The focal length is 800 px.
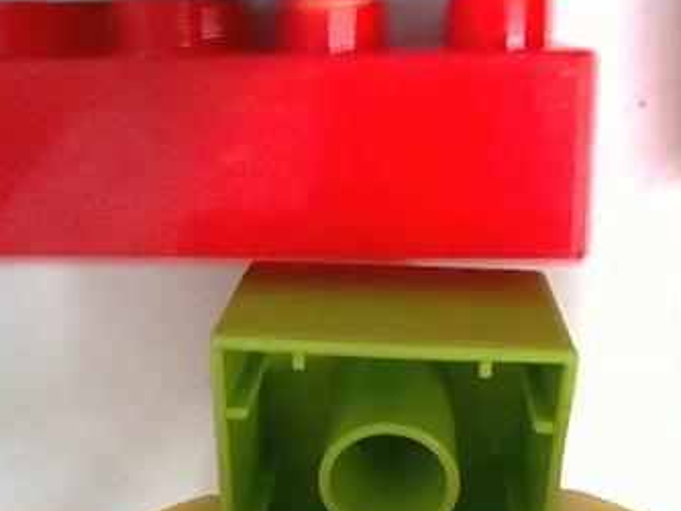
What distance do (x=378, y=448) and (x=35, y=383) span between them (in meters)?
0.057

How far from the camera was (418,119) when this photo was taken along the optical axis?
0.227 ft

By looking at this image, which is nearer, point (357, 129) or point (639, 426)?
point (357, 129)

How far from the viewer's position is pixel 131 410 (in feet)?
0.382

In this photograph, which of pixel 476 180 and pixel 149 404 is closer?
pixel 476 180

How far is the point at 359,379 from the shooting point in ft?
0.263

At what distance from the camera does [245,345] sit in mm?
72

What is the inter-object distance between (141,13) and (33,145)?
0.051 ft

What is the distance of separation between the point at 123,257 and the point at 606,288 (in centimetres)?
6.2

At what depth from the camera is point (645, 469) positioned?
11.1 cm

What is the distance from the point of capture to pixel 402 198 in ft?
0.235

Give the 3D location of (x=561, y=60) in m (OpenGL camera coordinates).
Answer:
(0.019, 0.017, -0.067)

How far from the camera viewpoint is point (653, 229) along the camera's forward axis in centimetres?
10.1

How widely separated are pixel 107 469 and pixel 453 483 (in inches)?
2.53

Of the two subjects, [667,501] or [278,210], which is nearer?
[278,210]

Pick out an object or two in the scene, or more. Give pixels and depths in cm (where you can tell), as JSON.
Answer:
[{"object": "long red brick", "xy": [249, 151], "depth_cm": 7.2}, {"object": "lime green brick", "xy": [390, 365]}]

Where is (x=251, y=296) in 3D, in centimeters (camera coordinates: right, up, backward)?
(-0.9, -0.4, -8.1)

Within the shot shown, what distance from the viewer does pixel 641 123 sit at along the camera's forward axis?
97mm
